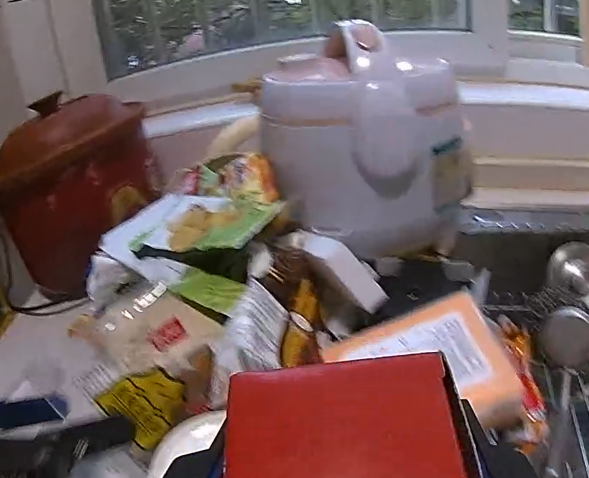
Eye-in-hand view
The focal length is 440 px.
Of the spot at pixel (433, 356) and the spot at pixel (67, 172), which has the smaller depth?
Going with the spot at pixel (433, 356).

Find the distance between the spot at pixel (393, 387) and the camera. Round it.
That's 0.09 metres.

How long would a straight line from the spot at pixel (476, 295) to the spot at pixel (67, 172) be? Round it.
It's about 0.42 metres.

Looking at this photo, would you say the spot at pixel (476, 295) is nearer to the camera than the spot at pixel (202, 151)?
yep

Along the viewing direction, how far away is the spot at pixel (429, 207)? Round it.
About 0.38 metres.

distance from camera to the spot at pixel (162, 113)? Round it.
Maybe 0.70 metres.

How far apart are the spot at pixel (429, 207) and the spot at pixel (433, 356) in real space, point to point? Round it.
Estimated: 0.31 metres.

